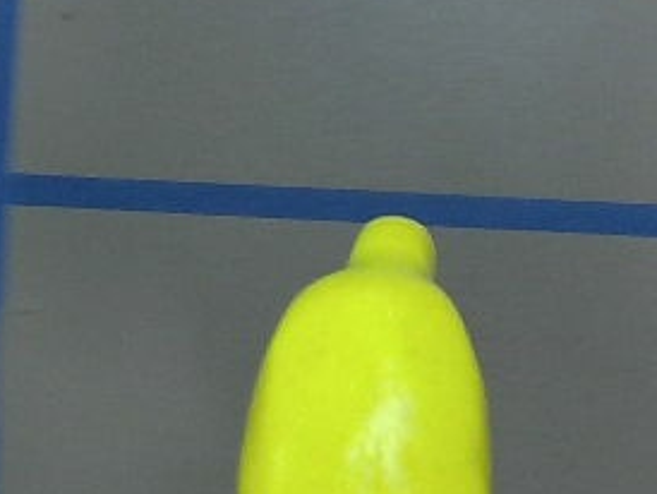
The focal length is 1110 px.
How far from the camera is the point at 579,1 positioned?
35.3cm

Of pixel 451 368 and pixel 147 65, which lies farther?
pixel 147 65

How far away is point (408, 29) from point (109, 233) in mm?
114

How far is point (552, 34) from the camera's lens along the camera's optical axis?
35.1cm

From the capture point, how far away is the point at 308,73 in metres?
0.35

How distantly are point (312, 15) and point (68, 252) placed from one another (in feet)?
0.35

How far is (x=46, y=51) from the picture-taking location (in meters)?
0.35

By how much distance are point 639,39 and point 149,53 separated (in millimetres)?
154

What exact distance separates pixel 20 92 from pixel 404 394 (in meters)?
0.24

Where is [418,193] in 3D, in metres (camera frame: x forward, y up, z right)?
(0.345, 0.017, 0.028)

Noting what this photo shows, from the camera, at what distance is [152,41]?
35.1cm

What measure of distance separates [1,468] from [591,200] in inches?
7.81

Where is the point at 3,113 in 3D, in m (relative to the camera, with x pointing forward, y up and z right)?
(0.347, 0.042, -0.103)

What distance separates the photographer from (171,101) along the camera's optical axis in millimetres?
348

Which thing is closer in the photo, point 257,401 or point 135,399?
point 257,401

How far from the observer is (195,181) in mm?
345

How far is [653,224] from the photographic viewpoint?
0.34 m

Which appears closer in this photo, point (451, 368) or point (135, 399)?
point (451, 368)

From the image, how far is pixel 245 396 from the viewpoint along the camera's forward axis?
0.34 metres

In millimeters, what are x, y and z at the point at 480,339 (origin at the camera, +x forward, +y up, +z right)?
(339, -28, 46)

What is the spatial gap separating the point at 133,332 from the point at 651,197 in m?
0.16
